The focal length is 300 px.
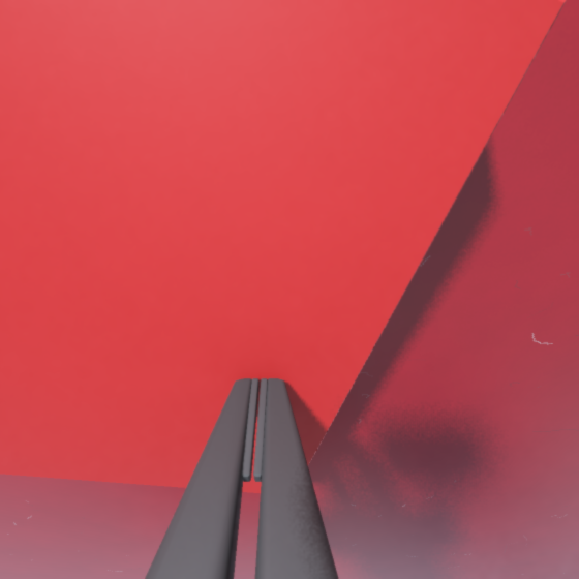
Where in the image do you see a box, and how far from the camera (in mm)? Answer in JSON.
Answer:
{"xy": [222, 206], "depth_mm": 68}

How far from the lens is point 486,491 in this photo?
0.228 m

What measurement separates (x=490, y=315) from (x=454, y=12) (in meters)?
0.113

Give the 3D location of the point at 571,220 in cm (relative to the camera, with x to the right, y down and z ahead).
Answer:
(9.8, -2.4, 10.5)

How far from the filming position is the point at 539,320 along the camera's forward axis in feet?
0.429

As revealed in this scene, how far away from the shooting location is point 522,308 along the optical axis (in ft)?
0.416

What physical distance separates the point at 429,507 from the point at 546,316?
19.7 centimetres

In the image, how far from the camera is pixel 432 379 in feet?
0.498

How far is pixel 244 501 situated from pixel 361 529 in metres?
0.117

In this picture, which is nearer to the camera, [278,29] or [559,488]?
[278,29]

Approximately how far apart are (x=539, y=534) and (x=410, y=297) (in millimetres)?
336

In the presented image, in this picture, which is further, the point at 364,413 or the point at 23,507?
the point at 23,507

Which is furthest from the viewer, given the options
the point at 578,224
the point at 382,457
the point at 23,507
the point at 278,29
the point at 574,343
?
the point at 23,507

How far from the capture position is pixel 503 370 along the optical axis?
5.87 inches

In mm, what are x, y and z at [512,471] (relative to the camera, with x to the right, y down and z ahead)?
(156, 128, 211)

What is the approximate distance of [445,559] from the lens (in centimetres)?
32.1

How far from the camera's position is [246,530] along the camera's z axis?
0.850 ft

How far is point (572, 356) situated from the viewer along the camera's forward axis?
0.145 metres
